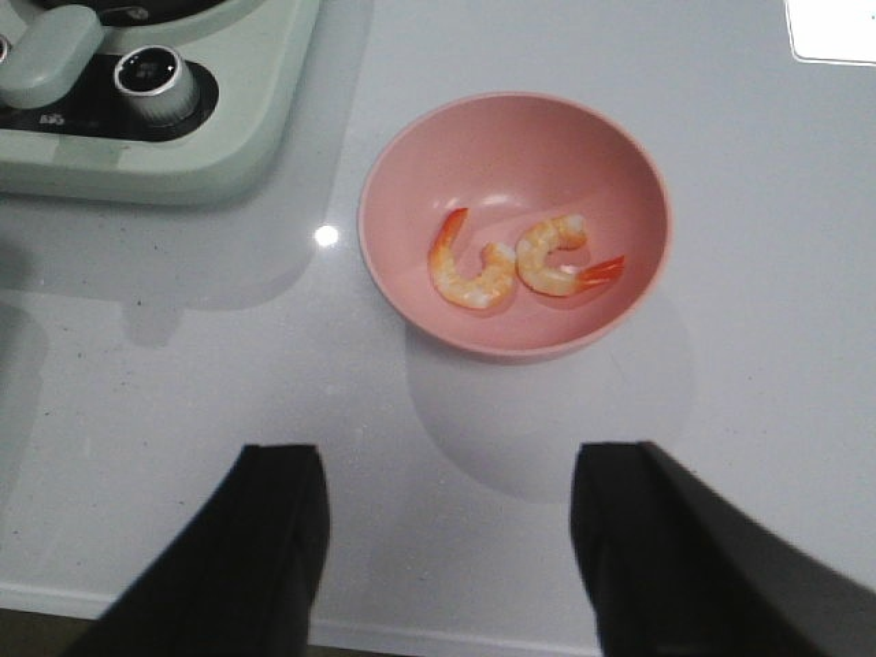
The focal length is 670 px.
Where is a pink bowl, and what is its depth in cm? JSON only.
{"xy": [518, 158], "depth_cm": 34.1}
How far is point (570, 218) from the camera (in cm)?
33.8
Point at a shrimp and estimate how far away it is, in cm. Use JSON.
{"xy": [485, 290], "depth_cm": 33.0}
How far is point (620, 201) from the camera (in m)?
0.321
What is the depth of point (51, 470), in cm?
31.2
